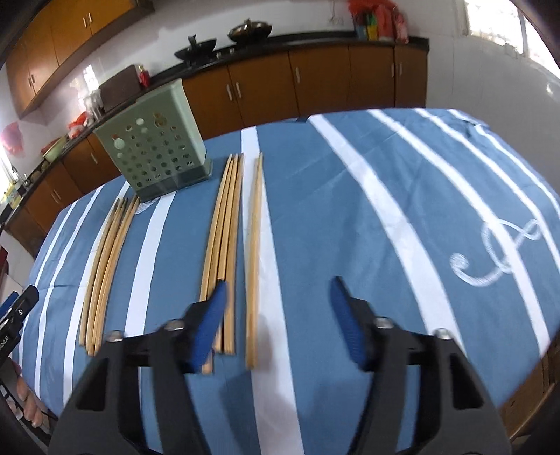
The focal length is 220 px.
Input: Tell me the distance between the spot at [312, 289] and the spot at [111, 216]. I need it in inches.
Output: roughly 13.3 in
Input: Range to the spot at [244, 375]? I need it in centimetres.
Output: roughly 12.3 cm
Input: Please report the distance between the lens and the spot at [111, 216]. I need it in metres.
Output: roughly 0.282 m
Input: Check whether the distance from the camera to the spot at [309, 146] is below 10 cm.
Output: no
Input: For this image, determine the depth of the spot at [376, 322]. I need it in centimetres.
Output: roughly 7.5 cm
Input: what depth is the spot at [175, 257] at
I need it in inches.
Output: roughly 8.0 in
